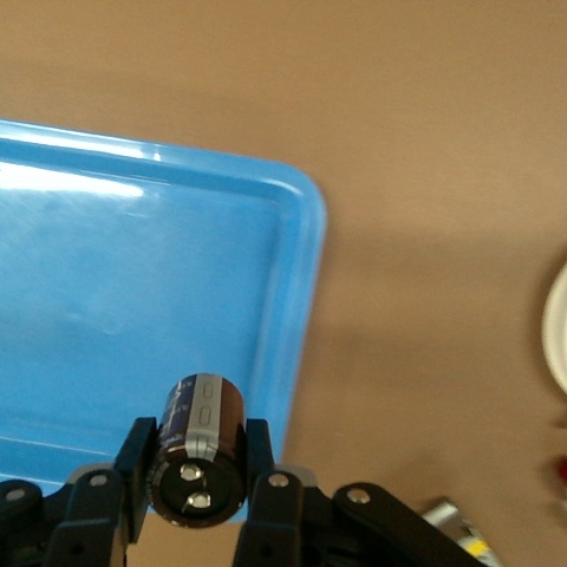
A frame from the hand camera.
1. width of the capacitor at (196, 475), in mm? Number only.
26
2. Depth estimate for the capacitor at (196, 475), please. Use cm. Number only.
12.9
